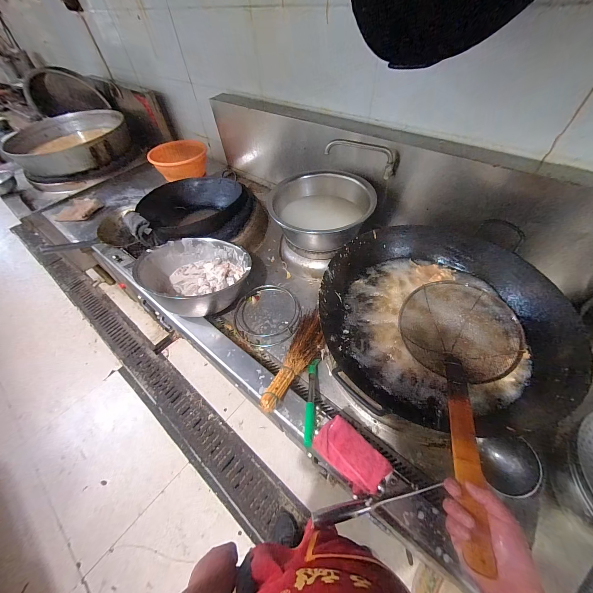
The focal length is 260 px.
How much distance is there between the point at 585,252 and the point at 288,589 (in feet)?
4.162

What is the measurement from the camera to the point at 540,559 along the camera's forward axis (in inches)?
22.04

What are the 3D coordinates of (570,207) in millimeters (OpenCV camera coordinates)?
(825, -270, 779)

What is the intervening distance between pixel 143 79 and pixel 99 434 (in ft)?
7.853

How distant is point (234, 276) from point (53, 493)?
149.0cm

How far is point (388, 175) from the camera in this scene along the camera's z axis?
0.994m

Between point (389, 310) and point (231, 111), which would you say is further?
point (231, 111)

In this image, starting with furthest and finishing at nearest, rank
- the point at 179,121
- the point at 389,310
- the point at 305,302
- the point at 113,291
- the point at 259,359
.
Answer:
the point at 113,291 → the point at 179,121 → the point at 305,302 → the point at 259,359 → the point at 389,310

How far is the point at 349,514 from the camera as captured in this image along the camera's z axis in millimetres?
536

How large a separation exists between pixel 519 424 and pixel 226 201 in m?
1.425

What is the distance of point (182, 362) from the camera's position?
69.18 inches

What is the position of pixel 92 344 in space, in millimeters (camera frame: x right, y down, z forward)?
(-1426, 333, 1805)

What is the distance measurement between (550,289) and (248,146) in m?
1.505

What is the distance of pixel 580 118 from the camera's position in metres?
0.770

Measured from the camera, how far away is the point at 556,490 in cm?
57.1

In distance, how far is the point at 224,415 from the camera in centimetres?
152.5

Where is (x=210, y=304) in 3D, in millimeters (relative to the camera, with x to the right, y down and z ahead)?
(-312, 30, 944)

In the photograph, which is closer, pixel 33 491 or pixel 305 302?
pixel 305 302

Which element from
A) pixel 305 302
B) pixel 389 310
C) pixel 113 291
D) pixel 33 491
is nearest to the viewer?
pixel 389 310

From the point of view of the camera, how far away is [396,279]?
0.817m

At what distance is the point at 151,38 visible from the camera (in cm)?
156.7

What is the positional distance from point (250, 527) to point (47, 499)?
1022 millimetres

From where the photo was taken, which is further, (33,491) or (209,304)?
(33,491)
